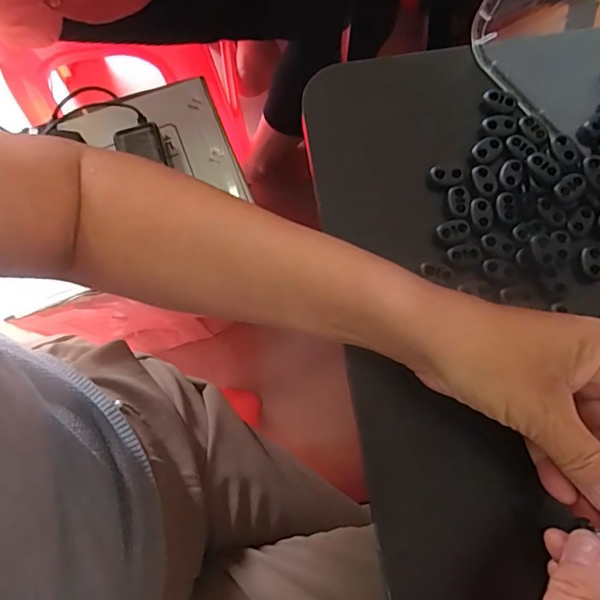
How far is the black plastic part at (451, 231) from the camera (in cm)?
30.6
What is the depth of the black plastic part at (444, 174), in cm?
31.5
